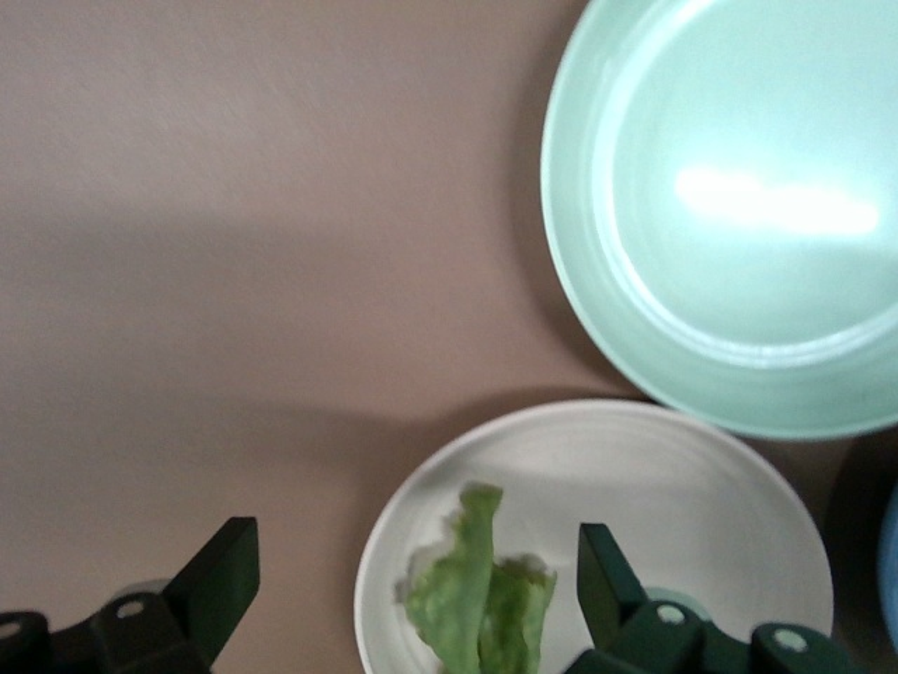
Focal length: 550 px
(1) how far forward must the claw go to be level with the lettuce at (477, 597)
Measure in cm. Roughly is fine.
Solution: 5
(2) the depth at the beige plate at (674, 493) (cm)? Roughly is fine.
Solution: 23
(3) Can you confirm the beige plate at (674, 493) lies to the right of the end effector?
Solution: Yes
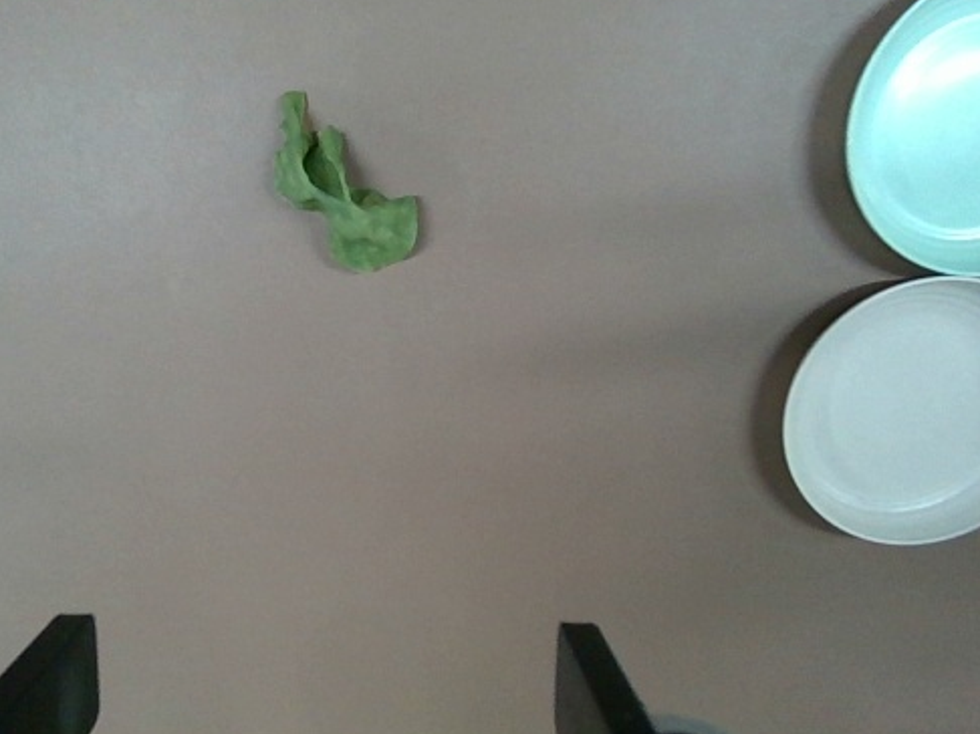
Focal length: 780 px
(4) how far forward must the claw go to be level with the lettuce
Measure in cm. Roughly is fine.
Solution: 35
